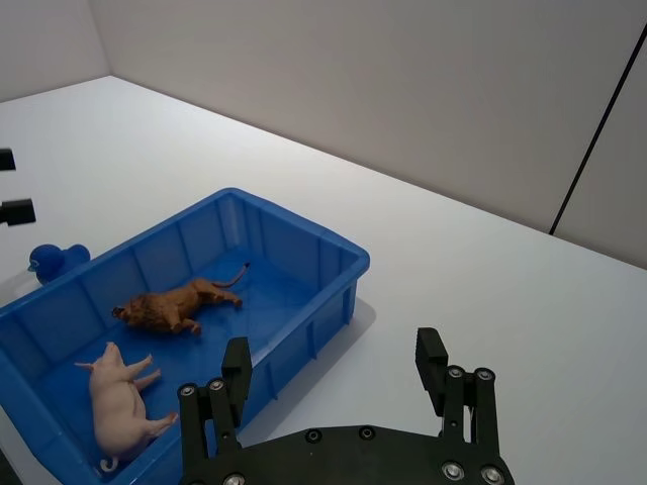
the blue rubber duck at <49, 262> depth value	38 cm
